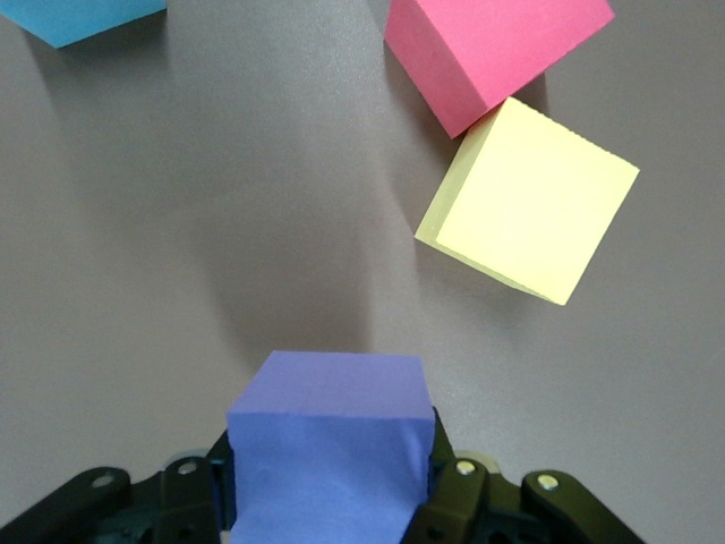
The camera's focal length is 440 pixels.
Looking through the camera, the spot at (x=220, y=64) is about 21.7 centimeters away.
Looking through the camera, the spot at (x=100, y=137) is about 21.9 centimeters away.
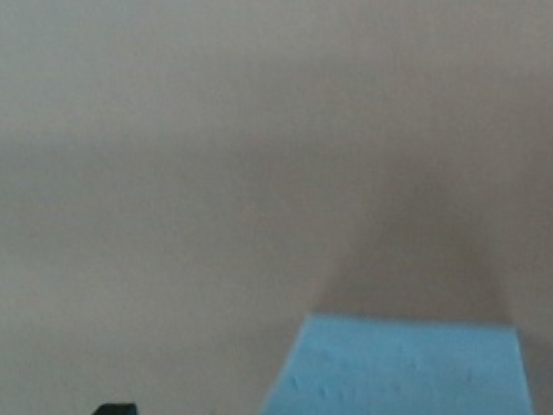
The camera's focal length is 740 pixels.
Looking through the camera, the spot at (x=288, y=4) is about 18.8 centimeters away.
Looking through the camera, the spot at (x=137, y=148) is about 20.8 centimeters away.
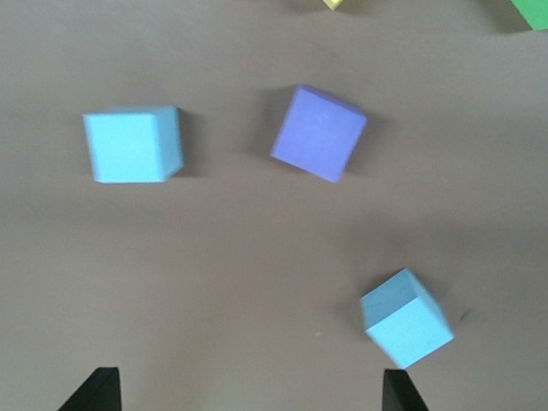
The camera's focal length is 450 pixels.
Looking through the camera, the spot at (x=522, y=67) is about 39.4 centimeters away.
Looking through the camera, the spot at (x=498, y=289) is about 46.3 centimeters away.
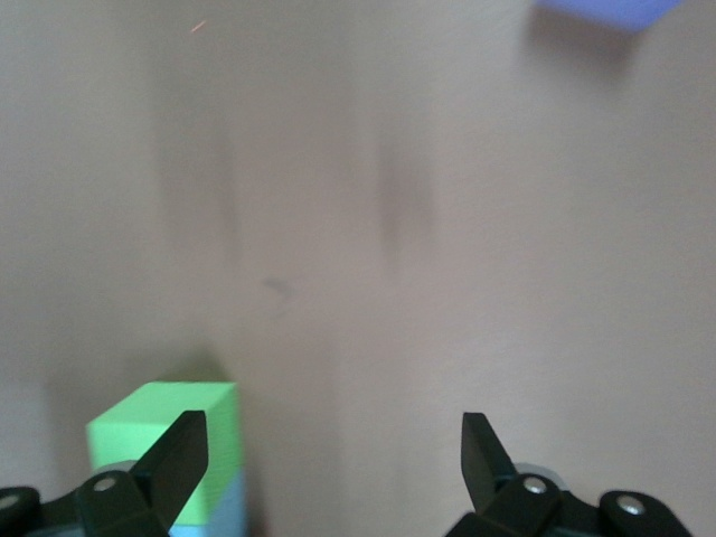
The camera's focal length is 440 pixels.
Looking through the camera, the spot at (x=327, y=299) is about 27.3 centimeters away.
Looking through the camera, the spot at (x=222, y=341) is about 28.4 centimeters away.
